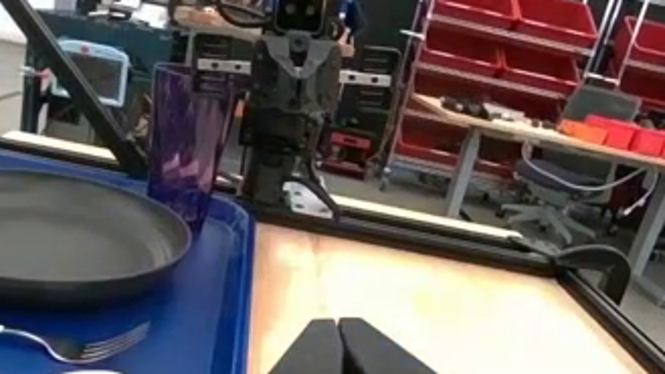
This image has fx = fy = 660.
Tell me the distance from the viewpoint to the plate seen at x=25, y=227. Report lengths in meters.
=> 0.545 m from the camera.
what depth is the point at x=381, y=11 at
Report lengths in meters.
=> 4.134 m, roughly.
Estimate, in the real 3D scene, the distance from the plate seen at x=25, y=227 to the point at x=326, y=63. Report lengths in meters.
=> ~0.297 m
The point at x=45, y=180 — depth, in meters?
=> I'd estimate 0.598 m.
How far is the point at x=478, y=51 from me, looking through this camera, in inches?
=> Looks like 155.8 in.
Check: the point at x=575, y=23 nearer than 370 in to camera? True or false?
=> True
